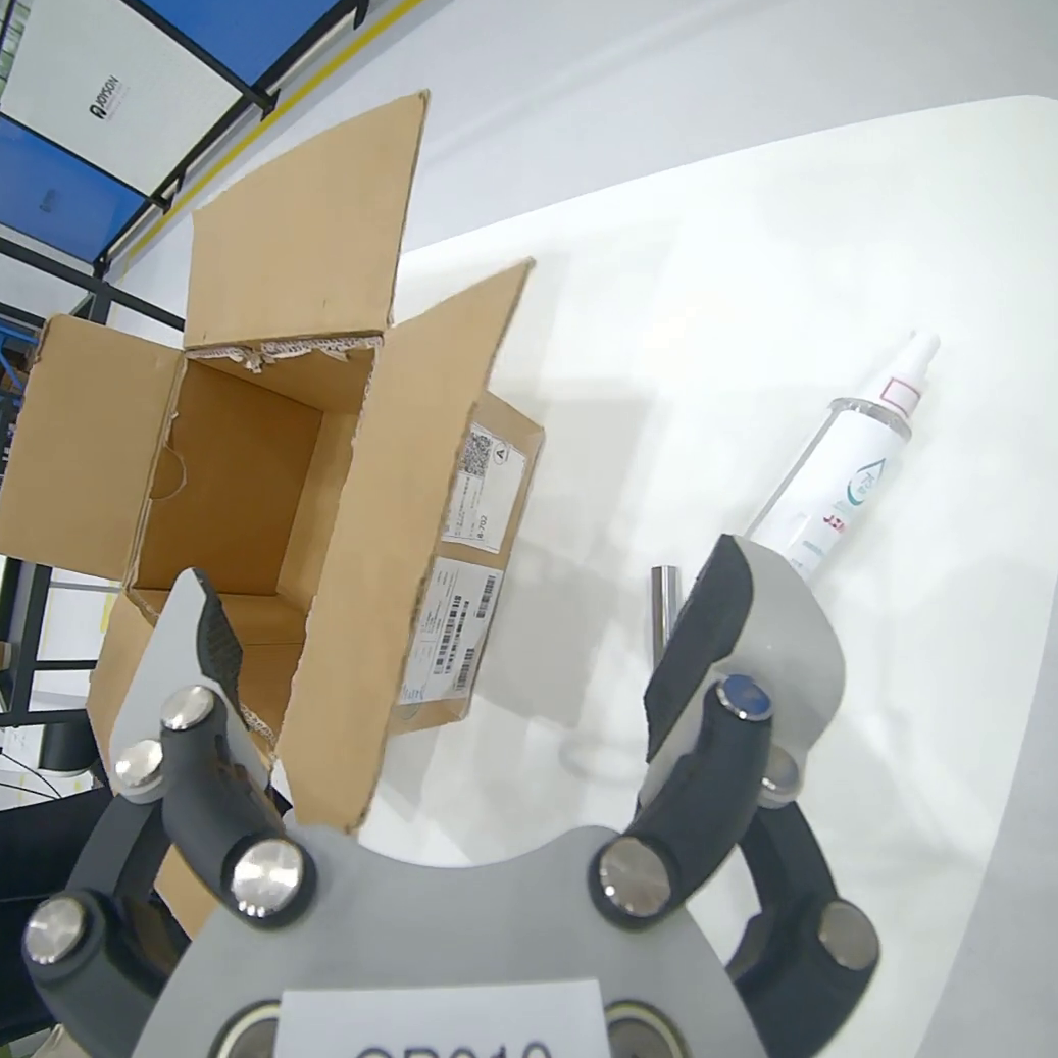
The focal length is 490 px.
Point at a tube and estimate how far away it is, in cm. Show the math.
Pixel: (843, 473)
Opposite edges: (822, 425), (884, 468)
Span in the image = sqrt((884 - 822)^2 + (468 - 425)^2) = 75 px
Real span: about 3.3 cm
Distance = focal length * real span / span in the image = 490 * 3.3 / 75 = 21.6 cm
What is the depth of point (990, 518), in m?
0.210
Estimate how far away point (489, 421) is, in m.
0.312
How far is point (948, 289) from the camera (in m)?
0.228
